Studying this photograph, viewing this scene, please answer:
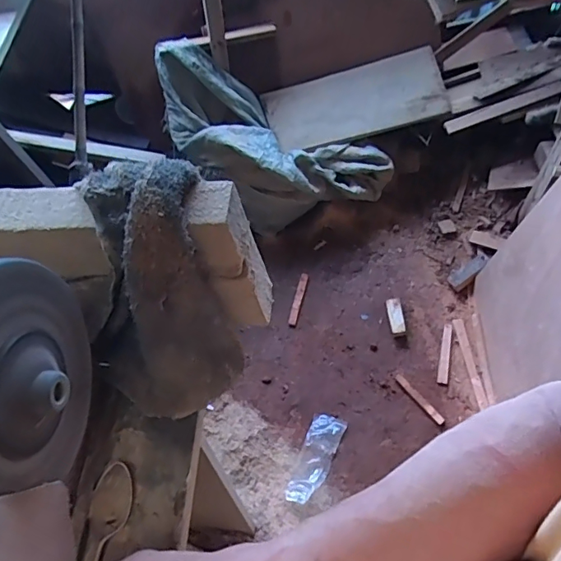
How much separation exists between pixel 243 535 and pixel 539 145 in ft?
4.558

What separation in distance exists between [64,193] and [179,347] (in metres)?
0.154

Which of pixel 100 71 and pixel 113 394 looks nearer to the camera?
pixel 113 394

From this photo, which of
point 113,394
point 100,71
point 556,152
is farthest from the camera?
point 100,71

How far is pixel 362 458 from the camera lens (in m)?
1.348

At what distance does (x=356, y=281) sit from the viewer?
5.298ft

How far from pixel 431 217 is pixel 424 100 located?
0.384 meters

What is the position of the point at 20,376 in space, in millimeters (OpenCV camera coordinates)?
(-143, 53, 269)

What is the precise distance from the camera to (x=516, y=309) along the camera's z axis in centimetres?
132.0

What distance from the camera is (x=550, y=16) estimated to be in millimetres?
1697

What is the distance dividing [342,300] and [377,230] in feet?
0.987

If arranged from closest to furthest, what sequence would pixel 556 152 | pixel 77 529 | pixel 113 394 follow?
1. pixel 77 529
2. pixel 113 394
3. pixel 556 152

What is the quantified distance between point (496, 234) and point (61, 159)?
58.34 inches

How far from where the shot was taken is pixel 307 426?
1378 mm

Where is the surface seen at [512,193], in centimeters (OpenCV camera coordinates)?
(76.2, -28.5, 160.5)

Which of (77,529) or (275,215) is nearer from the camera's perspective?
(77,529)

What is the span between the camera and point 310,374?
146.8 cm

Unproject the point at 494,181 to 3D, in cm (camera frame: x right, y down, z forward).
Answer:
(70.3, -32.5, 160.5)

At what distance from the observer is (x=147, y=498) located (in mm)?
404

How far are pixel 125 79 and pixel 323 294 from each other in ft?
3.315

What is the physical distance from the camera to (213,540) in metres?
1.187

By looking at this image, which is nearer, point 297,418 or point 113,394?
point 113,394

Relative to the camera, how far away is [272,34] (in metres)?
1.544
